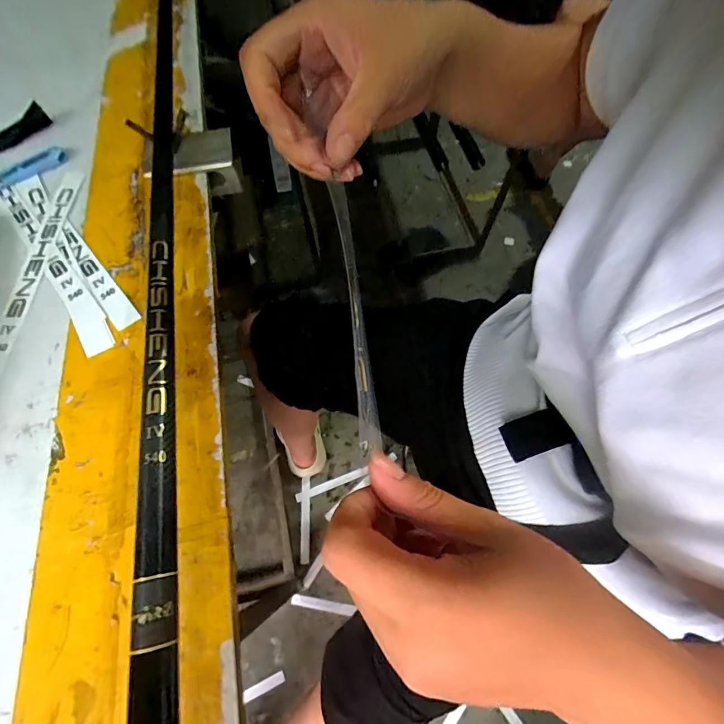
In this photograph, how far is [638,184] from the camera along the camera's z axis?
0.779 feet

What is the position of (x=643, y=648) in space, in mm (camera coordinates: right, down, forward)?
(108, 110, 149)

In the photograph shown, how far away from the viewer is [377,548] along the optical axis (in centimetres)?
14.0

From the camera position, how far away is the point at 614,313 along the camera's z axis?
24.1cm

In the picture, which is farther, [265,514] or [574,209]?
[265,514]

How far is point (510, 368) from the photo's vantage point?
1.195 feet

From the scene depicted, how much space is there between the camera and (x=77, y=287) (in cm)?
31.4

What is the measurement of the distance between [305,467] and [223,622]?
738 millimetres

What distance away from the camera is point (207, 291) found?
12.37 inches

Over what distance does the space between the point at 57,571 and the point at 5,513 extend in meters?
0.054

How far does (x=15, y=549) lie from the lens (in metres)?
0.233

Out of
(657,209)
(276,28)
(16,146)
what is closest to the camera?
(276,28)

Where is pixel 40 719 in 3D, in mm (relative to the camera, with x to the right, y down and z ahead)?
(-166, 184, 200)

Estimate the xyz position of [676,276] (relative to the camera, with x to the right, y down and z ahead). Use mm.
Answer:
(167, -45, 205)

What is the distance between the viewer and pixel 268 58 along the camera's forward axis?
193 mm

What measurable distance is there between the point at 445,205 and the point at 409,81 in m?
1.173

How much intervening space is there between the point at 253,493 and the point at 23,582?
72.9 centimetres

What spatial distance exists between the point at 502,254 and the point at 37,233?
118.2cm

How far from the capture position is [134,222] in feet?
1.149

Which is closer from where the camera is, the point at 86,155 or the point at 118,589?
the point at 118,589

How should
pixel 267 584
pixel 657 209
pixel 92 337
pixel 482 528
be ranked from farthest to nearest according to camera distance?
pixel 267 584
pixel 92 337
pixel 657 209
pixel 482 528

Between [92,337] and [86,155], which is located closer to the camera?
[92,337]

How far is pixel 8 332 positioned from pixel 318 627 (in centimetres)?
77.9
